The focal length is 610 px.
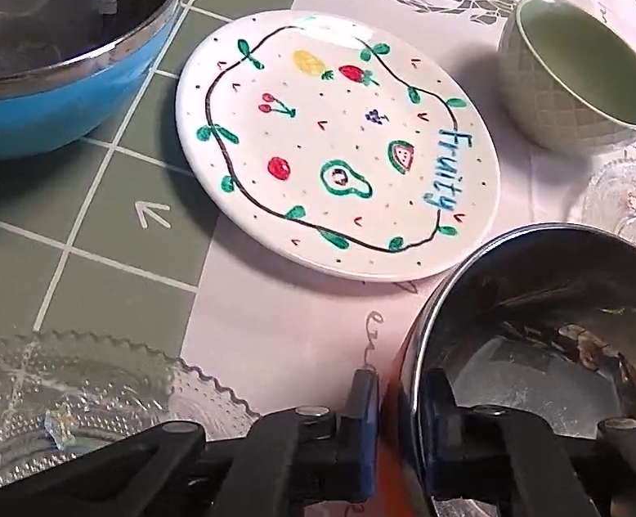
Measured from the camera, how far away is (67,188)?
22.1cm

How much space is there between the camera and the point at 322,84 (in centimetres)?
28.4

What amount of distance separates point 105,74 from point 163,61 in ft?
0.322

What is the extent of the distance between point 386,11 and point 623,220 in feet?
0.611

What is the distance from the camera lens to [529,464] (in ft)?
0.270

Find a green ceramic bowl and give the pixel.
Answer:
(576, 82)

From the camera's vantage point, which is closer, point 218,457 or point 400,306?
point 218,457

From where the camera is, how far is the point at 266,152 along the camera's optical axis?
0.832ft

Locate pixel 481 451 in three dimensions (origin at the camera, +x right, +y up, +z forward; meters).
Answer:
(0.028, -0.034, 0.100)

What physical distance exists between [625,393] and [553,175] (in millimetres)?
155

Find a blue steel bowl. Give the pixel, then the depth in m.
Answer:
(11, 4), 0.205 m

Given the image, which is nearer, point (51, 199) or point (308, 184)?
point (51, 199)

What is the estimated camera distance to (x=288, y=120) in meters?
0.266

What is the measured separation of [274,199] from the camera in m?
0.243

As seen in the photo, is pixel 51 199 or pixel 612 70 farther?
pixel 612 70

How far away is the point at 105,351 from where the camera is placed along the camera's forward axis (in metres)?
0.198

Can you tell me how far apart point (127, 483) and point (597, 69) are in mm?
338

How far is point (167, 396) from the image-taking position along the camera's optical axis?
0.647 feet

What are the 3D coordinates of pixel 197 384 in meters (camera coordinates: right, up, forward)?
(-0.042, -0.042, 0.203)
